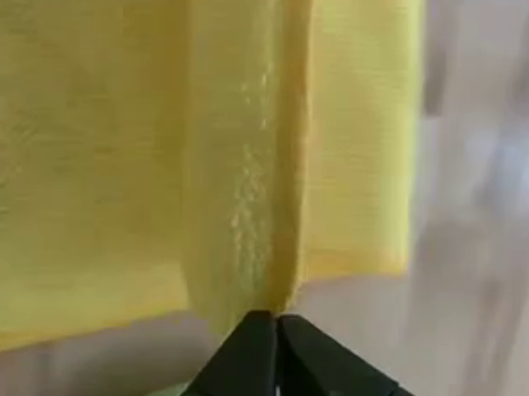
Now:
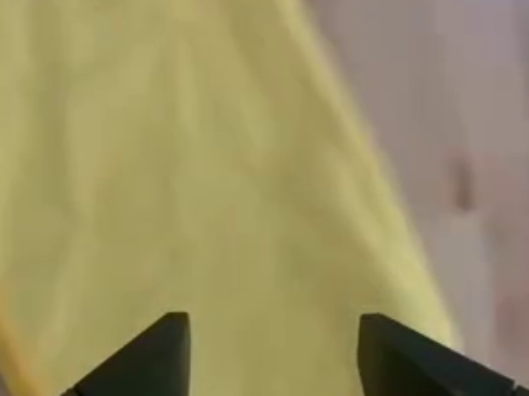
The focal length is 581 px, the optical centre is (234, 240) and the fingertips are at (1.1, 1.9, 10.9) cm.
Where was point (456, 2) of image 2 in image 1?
out of view
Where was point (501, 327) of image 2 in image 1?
[425, 247]
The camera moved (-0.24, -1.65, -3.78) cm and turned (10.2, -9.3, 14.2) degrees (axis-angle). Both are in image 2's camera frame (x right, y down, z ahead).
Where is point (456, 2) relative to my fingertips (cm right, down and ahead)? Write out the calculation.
Match in image 1: out of view, so can't triangulate
Estimated depth ≈ 22.9 cm
Right of the camera = (x − centre x) × depth / focal length = (456 − 234) × 22.9 / 581 = 8.8 cm
Down from the camera = (y − centre y) × depth / focal length = (2 − 240) × 22.9 / 581 = -9.4 cm
From the fingertips = (right, down, depth) − fingertips = (8.8, -9.4, 22.9) − (1.1, 1.9, 10.9) = (7.7, -11.3, 12.0) cm
Is that point where the fingertips would close? no
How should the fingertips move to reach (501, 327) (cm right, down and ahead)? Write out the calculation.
Match in image 1: (425, 247)
Lens distortion: small
Without the rotation = (425, 247) rotated by (-10.2, 9.3, -14.2) degrees = (547, 291)
Shift in x = 547 − 501 = 46 px
Pixels from centre = 547 − 234 = 313 px
Depth = (focal length × move right − pixels from centre × move ahead) / shift = (581 × (-0.24) − 313 × (-3.78)) / 46 = (-139.44 − (-1183.14)) / 46 = 1043.7 / 46 = 22.7 cm
Right of the camera = (x − centre x) × depth / focal length = (501 − 234) × 22.7 / 581 = 10.4 cm
Down from the camera = (y − centre y) × depth / focal length = (327 − 240) × 22.7 / 581 = 3.4 cm
From the fingertips = (right, down, depth) − fingertips = (10.4, 3.4, 22.7) − (1.1, 1.9, 10.9) = (9.3, 1.5, 11.8) cm
Is that point where the fingertips would close? no
